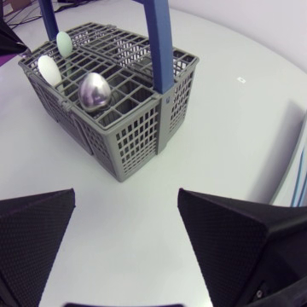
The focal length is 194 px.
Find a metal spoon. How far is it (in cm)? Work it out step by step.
Location: (95, 89)
Endpoints: (78, 97), (108, 84)
Span in pixels = sqrt((108 - 78)**2 + (97 - 84)**2) = 33 px
Real span ~ 2.7 cm
Depth = focal length * real span / span in pixels = 194 * 2.7 / 33 = 15.9 cm
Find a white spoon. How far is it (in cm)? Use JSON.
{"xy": [48, 68], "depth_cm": 18.0}
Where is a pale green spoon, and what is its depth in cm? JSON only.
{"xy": [64, 39], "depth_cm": 21.2}
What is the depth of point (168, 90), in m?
0.17
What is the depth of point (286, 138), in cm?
26.3
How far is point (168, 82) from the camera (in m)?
0.16
